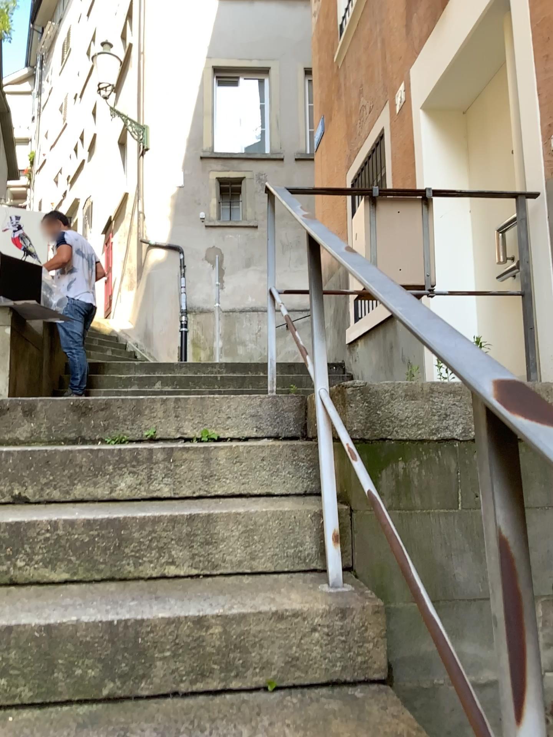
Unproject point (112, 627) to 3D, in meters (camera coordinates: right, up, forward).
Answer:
(-0.35, -0.55, 1.28)

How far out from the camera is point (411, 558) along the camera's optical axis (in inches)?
68.0

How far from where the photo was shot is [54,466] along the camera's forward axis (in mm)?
1912

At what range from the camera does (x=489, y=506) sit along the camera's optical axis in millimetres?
629

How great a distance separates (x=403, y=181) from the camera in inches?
169

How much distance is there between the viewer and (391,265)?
2627mm

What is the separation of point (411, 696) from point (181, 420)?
1166 mm

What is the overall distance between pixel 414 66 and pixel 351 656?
154 inches

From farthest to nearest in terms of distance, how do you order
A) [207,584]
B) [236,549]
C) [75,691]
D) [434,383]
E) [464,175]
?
1. [464,175]
2. [434,383]
3. [236,549]
4. [207,584]
5. [75,691]

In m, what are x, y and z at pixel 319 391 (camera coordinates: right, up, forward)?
(0.10, -0.06, 1.51)

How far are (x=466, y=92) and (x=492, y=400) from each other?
4.02 m

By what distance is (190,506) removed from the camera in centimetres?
173

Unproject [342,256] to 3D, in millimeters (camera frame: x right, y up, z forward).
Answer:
(139, 235, 1312)

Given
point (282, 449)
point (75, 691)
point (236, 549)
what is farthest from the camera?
point (282, 449)

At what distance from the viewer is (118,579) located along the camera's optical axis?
1571mm

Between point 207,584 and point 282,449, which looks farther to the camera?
point 282,449

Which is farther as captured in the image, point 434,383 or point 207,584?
point 434,383

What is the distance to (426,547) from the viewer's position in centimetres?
169

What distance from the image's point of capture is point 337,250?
1.34 m

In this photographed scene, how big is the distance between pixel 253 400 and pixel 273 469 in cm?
48

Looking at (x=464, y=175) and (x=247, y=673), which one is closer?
(x=247, y=673)

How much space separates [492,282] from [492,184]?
1.94ft

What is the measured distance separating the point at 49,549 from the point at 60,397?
0.85m
